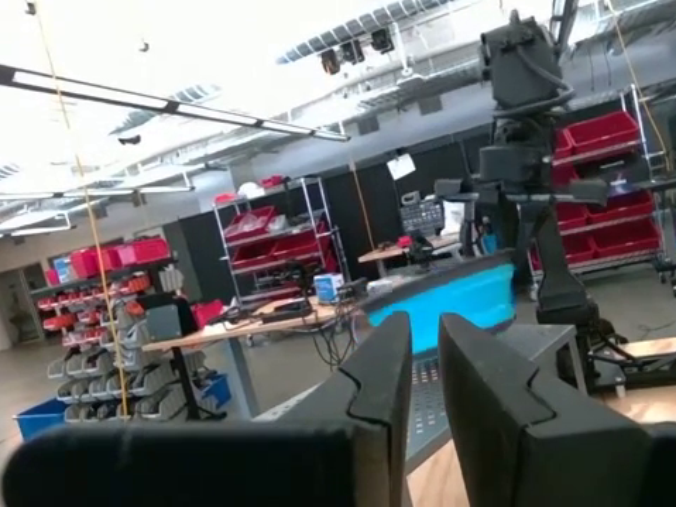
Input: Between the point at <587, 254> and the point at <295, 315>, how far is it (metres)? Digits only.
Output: 3.02
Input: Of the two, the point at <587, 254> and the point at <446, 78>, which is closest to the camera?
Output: point at <587, 254>
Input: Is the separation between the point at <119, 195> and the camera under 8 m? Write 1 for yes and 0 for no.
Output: 1
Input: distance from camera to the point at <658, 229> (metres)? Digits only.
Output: 3.61
